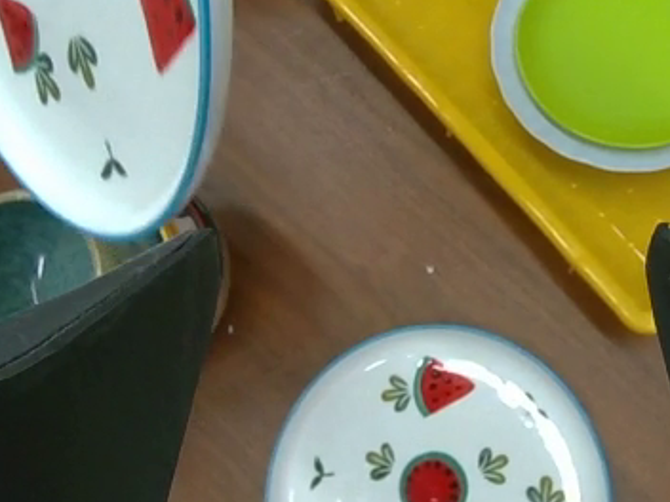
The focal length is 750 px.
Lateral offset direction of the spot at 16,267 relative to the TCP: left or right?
left

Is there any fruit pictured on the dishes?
Yes, there are watermelon pictures on them.

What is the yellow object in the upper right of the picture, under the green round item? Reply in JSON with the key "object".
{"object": "tray"}

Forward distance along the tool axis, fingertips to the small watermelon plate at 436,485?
0.053 metres

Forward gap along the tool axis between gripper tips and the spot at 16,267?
0.134 metres

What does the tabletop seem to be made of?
Wood, or something wood-look

